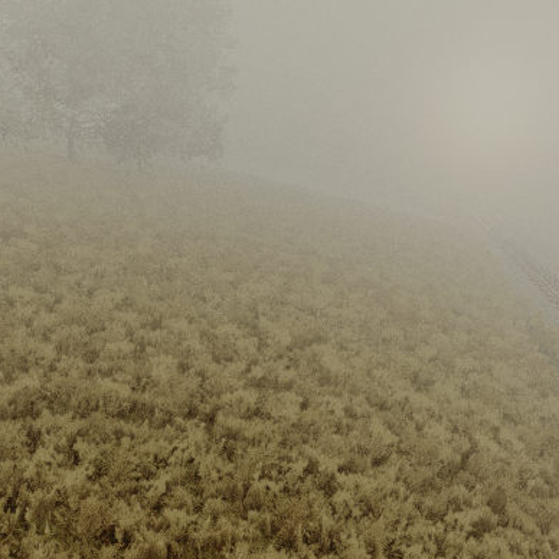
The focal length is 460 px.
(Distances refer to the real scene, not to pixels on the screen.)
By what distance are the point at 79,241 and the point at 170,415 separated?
9.45 meters

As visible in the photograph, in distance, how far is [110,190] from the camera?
23740mm

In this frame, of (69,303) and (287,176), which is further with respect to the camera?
(287,176)

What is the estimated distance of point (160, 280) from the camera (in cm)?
1435

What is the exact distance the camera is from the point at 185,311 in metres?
11.3

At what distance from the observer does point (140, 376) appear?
28.1ft

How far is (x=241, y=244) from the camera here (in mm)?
19970

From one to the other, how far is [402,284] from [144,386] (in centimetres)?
1298

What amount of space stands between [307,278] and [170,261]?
4.75 metres

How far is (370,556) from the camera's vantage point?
560 centimetres

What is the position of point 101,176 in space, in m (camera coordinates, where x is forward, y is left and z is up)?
(27.79, 10.59, 6.22)

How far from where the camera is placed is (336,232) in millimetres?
26613

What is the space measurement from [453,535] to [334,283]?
11936 millimetres

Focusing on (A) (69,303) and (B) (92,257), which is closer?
(A) (69,303)

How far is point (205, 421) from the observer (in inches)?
327

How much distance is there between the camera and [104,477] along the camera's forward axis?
6.11 m

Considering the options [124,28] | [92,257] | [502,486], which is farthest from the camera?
[124,28]

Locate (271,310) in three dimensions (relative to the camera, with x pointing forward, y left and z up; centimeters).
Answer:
(1363, 21, -88)

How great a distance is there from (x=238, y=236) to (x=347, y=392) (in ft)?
41.0

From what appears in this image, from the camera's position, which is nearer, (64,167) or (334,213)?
(64,167)

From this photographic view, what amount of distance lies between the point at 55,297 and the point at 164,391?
4742 mm

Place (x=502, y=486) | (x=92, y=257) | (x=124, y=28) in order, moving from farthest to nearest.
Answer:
(x=124, y=28) > (x=92, y=257) > (x=502, y=486)
